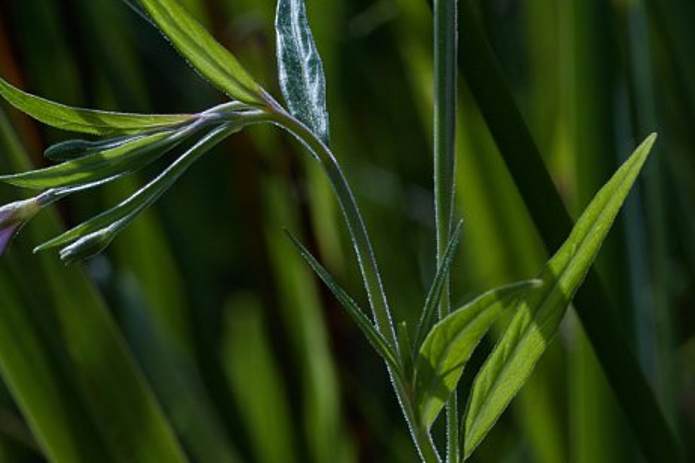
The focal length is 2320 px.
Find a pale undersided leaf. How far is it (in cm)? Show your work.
Position in the image: (546, 305)
Edges: (463, 447), (652, 134)
Size in pixels = √((652 - 463)² + (447 - 134)²) = 366 px
Physical size ≈ 4.1 cm
Distance = focal length · physical size / size in pixels = 2320 · 4.1 / 366 = 26.0 cm
